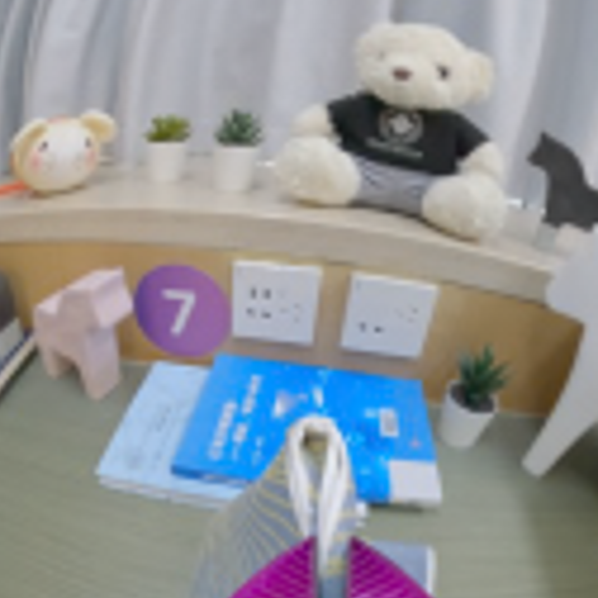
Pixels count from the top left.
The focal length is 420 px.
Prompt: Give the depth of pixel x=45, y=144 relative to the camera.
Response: 432 millimeters

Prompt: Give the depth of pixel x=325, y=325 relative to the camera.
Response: 446 millimeters

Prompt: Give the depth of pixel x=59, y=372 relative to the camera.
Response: 452 millimeters

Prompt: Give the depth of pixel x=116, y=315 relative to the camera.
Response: 377 millimeters

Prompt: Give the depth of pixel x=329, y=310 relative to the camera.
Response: 438 millimeters

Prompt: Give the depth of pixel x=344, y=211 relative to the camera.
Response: 453 millimeters

